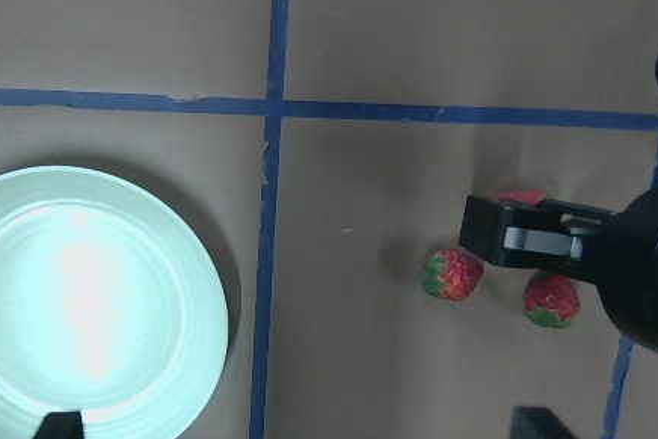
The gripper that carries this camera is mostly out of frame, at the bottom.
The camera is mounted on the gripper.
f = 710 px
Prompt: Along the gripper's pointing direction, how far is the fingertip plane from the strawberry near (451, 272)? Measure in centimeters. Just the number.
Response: 26.4

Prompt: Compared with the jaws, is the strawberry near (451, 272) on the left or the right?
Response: right

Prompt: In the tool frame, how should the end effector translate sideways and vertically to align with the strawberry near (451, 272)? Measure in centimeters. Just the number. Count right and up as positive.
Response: 10.6, -2.4

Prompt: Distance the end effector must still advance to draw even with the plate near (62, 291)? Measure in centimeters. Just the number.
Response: 28.2

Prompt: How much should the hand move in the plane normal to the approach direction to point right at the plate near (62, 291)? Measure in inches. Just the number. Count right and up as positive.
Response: -5.2, -1.7

